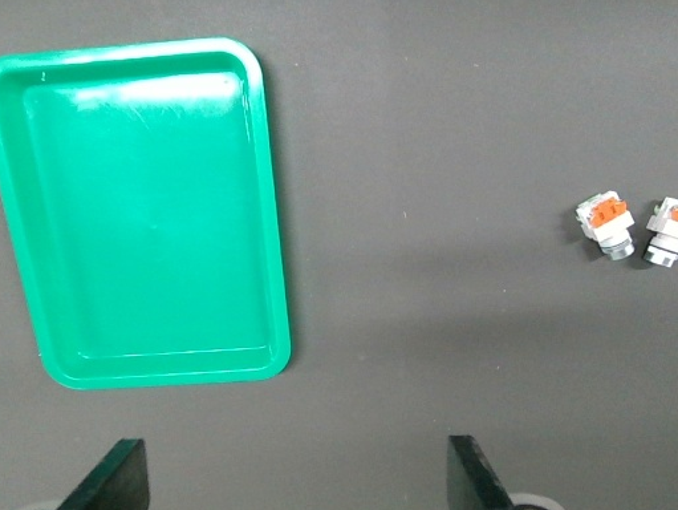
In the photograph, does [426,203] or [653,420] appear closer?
[426,203]

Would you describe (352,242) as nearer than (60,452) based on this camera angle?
Yes

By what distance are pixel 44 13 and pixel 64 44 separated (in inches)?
1.21

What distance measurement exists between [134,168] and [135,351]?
19.8 cm

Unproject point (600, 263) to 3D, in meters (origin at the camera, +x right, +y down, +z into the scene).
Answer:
(0.268, 0.009, 0.529)

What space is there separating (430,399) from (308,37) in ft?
1.290

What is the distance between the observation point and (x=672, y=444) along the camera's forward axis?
1.891 ft

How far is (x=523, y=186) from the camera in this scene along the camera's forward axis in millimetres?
513

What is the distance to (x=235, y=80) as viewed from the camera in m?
0.493

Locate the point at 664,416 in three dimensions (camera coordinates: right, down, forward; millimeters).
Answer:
(364, 181, 568)

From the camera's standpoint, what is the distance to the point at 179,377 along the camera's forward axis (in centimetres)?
53.1

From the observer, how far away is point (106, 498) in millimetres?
121

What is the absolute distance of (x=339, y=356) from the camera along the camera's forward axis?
1.825ft

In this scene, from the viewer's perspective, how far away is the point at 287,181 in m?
0.515

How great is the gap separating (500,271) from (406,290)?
3.88 inches

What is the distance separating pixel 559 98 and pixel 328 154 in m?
0.225

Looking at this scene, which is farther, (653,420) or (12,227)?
(653,420)

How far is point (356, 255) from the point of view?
531mm

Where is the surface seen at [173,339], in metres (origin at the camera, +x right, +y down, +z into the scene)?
(-0.181, 0.092, 0.553)

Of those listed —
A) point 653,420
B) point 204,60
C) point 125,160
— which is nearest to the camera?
point 204,60

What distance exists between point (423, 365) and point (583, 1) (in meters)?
0.382

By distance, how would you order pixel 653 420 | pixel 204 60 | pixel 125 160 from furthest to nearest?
pixel 653 420 → pixel 125 160 → pixel 204 60

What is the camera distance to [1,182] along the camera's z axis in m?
0.489
